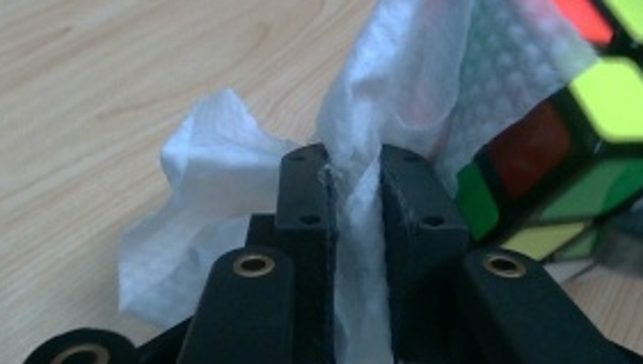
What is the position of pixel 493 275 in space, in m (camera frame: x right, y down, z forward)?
(0.023, 0.013, 0.068)

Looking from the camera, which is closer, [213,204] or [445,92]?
[445,92]

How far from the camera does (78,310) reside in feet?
0.515

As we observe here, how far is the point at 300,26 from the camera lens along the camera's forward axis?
25.7cm

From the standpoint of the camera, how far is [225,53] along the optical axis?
23.7cm

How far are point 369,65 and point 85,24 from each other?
7.73 inches

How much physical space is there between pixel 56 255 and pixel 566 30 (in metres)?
0.164

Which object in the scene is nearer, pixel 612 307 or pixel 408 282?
pixel 408 282

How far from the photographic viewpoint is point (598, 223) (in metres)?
0.085

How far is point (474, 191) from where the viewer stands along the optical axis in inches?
3.11

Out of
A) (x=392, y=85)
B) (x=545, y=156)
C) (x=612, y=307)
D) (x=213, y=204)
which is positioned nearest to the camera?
(x=545, y=156)

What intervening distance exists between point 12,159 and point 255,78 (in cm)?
10.5

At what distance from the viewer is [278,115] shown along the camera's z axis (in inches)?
8.58

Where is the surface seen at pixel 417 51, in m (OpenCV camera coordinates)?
(0.017, -0.023, 0.088)

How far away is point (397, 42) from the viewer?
0.294ft

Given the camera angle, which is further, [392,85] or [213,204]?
[213,204]

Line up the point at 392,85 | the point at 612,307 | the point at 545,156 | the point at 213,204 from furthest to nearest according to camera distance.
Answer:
the point at 612,307, the point at 213,204, the point at 392,85, the point at 545,156

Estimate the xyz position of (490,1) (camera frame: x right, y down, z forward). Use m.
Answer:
(0.025, -0.027, 0.074)

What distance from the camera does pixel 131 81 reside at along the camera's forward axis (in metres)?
0.218

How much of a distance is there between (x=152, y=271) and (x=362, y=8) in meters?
0.198

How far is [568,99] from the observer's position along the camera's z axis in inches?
2.71

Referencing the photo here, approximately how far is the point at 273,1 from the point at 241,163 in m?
0.175

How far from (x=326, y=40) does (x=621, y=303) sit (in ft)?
0.567
